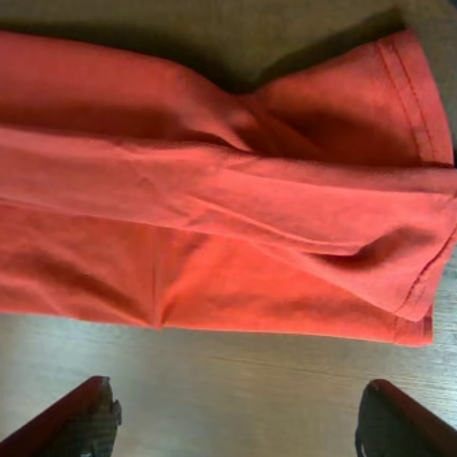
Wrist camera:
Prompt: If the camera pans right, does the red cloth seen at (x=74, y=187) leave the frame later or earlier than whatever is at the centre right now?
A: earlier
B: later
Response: A

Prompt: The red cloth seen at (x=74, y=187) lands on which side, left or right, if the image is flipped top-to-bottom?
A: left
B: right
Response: A

